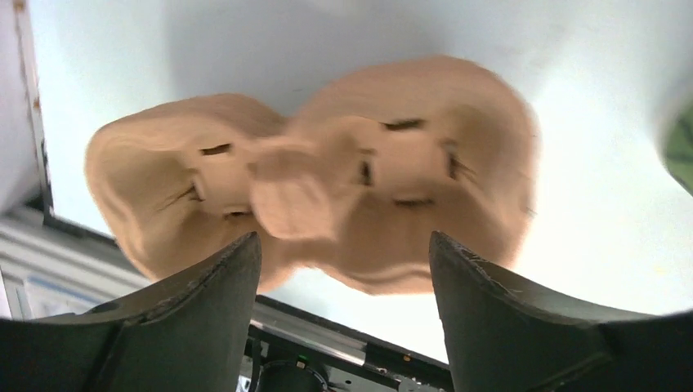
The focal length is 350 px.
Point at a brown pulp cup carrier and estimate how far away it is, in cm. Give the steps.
Position in the image: (398, 161)
Endpoints: (107, 223), (532, 159)
Apparent size = √((532 - 107)² + (223 - 159)²) = 430 px
Actual size ≈ 21.4 cm
Distance = focal length · actual size / apparent size = 350 · 21.4 / 430 = 17.4 cm
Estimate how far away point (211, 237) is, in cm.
21.9
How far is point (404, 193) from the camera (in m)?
0.196
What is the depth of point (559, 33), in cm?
18.2
